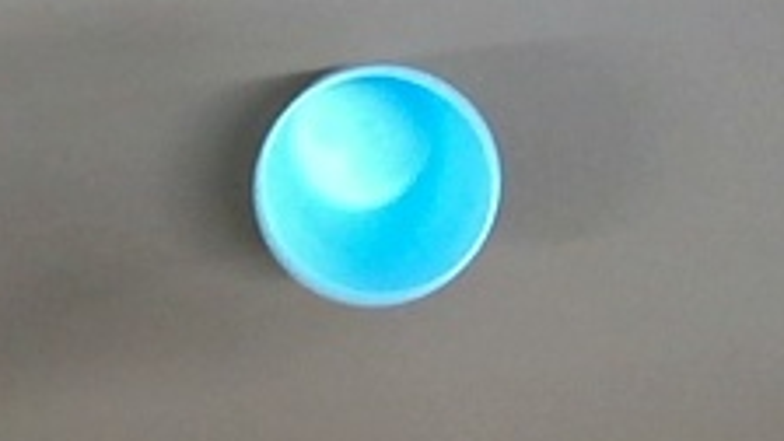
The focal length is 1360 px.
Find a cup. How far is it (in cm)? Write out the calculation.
Pixel: (379, 169)
Edge pixels: (376, 68), (376, 306)
Apparent size = 306 − 68 = 238 px
Real size ≈ 8.5 cm
Distance from the camera = focal length × real size ÷ apparent size = 1360 × 8.5 ÷ 238 = 48.6 cm
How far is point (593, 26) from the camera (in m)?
0.498
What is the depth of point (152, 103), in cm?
50.8
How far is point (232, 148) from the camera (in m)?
0.511
